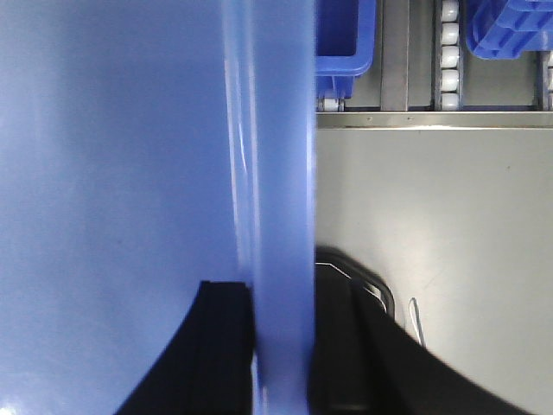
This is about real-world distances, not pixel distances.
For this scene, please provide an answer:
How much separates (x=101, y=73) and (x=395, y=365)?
14.2cm

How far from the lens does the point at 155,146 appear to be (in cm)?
16.2

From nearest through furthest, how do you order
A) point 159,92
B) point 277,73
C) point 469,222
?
point 277,73 → point 159,92 → point 469,222

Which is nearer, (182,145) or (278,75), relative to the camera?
(278,75)

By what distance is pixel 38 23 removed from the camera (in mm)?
164

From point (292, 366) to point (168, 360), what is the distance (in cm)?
3.2

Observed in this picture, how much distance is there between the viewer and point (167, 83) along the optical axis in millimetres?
157

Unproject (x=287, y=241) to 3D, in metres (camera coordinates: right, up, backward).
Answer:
(0.003, -0.011, -0.098)

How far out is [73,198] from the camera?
0.171m

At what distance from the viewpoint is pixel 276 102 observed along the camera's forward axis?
3.67 inches

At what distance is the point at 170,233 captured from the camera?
16.5 centimetres

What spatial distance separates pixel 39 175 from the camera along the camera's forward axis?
17.1 centimetres

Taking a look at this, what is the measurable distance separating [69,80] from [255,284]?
115 millimetres

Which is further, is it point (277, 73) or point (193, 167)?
point (193, 167)

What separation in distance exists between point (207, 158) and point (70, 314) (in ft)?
0.284

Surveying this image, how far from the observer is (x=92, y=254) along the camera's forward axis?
0.171 meters

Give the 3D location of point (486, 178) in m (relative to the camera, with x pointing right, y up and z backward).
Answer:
(0.468, 0.033, -0.960)

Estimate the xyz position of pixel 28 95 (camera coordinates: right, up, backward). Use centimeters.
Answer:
(-9.7, 3.9, -16.9)

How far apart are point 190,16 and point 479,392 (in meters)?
0.144

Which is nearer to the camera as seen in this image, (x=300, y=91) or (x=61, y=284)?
(x=300, y=91)

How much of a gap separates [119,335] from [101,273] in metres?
0.025

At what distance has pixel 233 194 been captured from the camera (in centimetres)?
15.8

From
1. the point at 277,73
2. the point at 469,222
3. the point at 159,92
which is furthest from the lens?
the point at 469,222
